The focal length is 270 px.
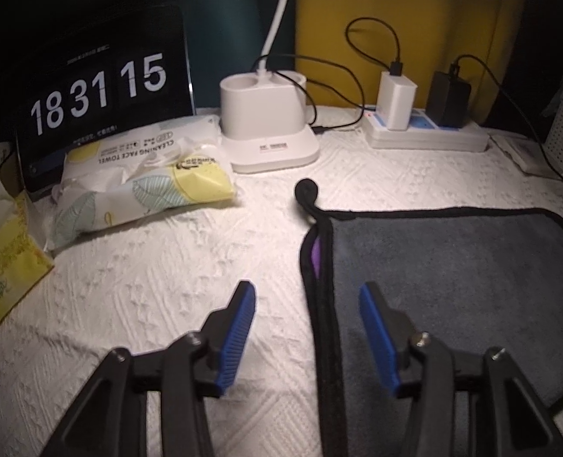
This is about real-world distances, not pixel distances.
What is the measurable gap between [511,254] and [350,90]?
27.7cm

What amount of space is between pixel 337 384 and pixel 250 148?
8.94 inches

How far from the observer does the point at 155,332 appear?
14.9 centimetres

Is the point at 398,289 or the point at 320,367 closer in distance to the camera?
the point at 320,367

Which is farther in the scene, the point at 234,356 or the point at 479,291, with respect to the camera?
the point at 479,291

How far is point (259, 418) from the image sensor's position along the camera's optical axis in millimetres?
118

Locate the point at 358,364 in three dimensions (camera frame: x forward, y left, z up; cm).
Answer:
(12.2, -3.8, -7.1)

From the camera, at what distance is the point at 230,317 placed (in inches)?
3.73

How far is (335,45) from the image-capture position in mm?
266

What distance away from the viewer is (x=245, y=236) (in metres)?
0.200

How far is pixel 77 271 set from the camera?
0.176 metres

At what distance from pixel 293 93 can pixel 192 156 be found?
12.3cm

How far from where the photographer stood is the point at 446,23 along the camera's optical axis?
20.7 centimetres

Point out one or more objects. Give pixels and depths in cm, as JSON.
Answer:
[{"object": "clock display", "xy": [98, 89], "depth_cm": 22.0}, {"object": "face towel pack", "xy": [146, 176], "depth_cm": 18.9}, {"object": "dark grey towel", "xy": [458, 281], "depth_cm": 15.7}]

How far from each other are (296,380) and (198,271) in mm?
98

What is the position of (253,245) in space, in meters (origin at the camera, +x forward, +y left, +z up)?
(0.195, 0.020, -0.012)

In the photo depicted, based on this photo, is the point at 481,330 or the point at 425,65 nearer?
the point at 481,330

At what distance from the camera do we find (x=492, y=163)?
0.268 m
